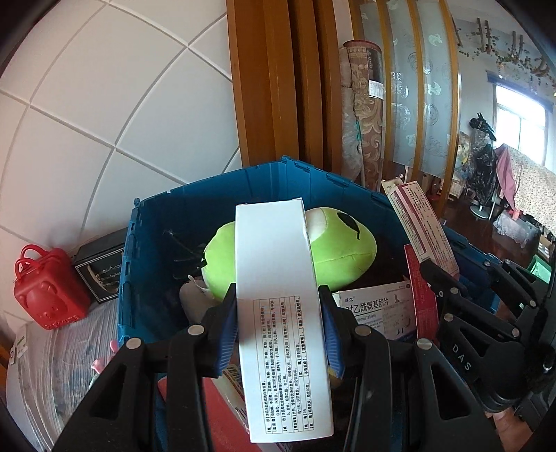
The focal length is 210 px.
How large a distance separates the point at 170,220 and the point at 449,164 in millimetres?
1335

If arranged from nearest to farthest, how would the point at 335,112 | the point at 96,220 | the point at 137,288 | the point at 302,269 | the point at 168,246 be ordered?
the point at 302,269 < the point at 137,288 < the point at 168,246 < the point at 96,220 < the point at 335,112

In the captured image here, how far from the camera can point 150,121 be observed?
0.526 metres

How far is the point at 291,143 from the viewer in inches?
29.11

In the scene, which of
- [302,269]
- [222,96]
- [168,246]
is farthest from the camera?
[222,96]

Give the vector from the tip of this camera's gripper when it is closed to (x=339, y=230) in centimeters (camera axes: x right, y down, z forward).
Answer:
(6.6, -3.9, 8.4)

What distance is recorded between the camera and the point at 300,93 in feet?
2.238

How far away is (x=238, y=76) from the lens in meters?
0.540

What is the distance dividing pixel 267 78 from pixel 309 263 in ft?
2.391

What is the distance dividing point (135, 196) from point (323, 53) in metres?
0.905

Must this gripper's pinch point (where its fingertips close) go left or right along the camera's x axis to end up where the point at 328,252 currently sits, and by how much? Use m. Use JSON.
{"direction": "right", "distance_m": 0.053}

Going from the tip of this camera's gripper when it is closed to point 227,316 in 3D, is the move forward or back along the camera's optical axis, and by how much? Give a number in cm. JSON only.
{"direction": "back", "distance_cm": 4.3}

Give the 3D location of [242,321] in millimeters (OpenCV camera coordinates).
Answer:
(-17, 43, 99)

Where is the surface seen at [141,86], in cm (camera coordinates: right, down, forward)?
(-42.3, -46.3, 44.5)

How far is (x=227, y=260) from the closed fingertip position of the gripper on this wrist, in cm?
7.0

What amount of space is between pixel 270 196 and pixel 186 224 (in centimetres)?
23.8

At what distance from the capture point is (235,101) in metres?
0.609

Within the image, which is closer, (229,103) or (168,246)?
(168,246)

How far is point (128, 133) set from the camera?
0.495 metres

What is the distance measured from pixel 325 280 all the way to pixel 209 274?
0.382 ft

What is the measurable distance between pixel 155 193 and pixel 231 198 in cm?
33.0

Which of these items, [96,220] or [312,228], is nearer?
[312,228]

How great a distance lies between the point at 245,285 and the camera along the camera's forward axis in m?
0.109

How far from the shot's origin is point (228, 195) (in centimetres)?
51.8

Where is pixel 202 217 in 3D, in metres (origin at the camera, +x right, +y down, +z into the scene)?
(-0.182, -0.042, 0.502)

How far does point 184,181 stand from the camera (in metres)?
0.695

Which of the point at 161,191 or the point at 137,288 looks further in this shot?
the point at 161,191
